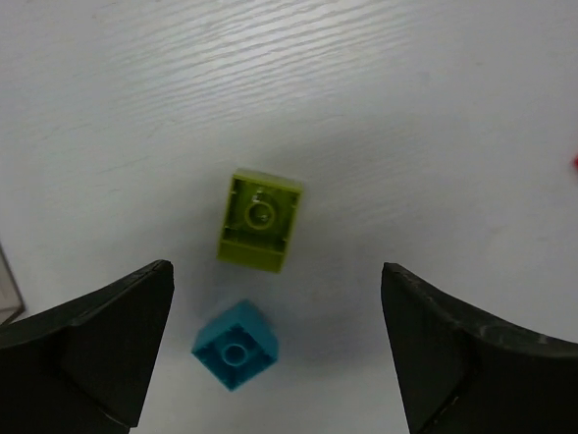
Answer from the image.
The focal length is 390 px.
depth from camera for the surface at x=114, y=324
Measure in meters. Close to 0.101m.
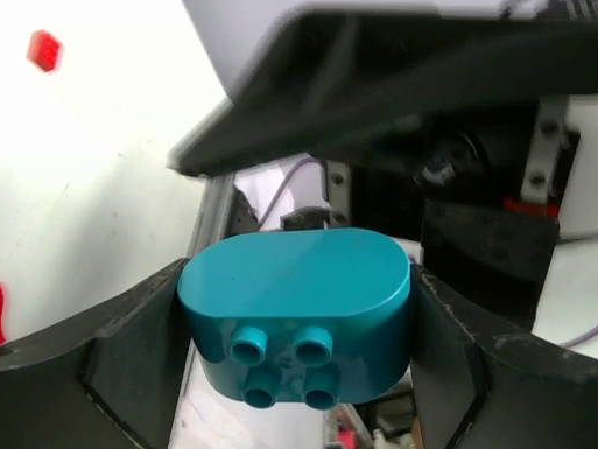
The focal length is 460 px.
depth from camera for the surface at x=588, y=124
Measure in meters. Close to 0.160m.
